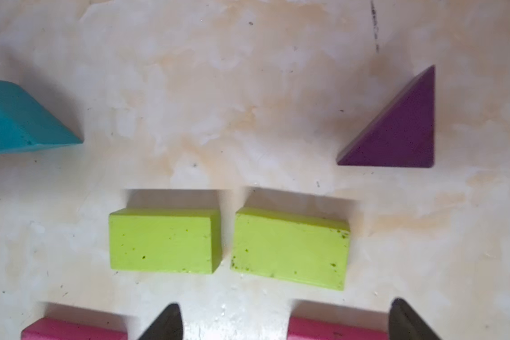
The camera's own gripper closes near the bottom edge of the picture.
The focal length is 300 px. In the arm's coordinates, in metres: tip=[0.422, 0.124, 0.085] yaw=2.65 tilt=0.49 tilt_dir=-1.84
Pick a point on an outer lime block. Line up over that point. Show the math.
Outer lime block: at (285, 246)
Spot straight below the gripper: (294, 261)
Error right in the image ≈ -0.005 m
Error up in the image ≈ 0.007 m
Image right, in the arm's axes = (cos(yaw), sin(yaw)) = (cos(2.65), sin(2.65)) = (-0.882, 0.472)
Image up, in the arm's axes = (-sin(yaw), cos(yaw)) = (-0.472, -0.882)
Move = error right * image right + error up * image up = -0.005 * (-0.882, 0.472) + 0.007 * (-0.472, -0.882) = (0.001, -0.009) m
New position = tip + move = (0.422, 0.124) + (0.001, -0.009) = (0.423, 0.115) m
Distance to move = sqrt(0.001^2 + (-0.009)^2) = 0.009 m
Already lined up (within 0.02 m)? 0.009 < 0.02, so yes
